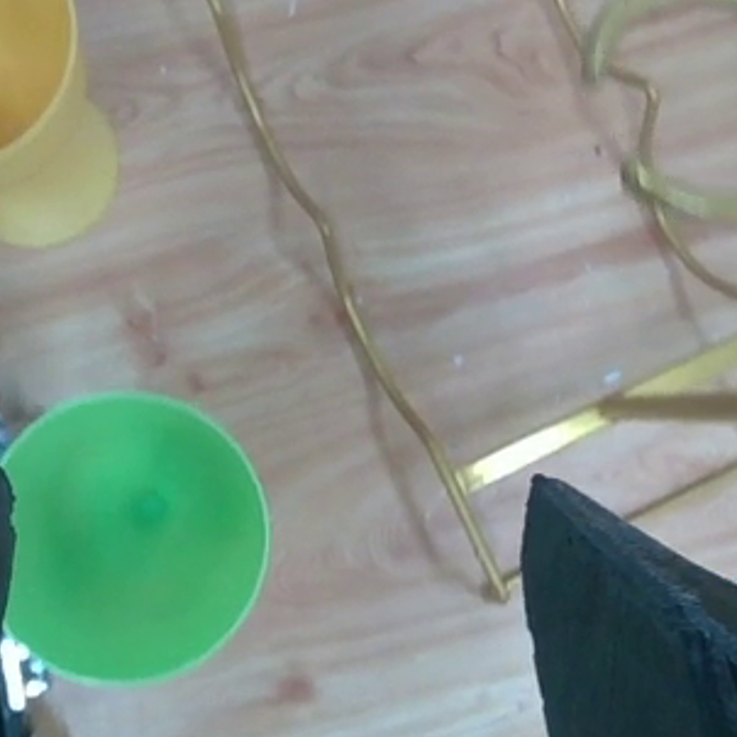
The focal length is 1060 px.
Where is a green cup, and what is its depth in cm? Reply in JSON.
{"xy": [186, 525], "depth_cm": 35.8}
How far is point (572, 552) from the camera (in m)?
0.125
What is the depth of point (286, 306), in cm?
46.9
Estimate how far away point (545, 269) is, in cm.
47.5
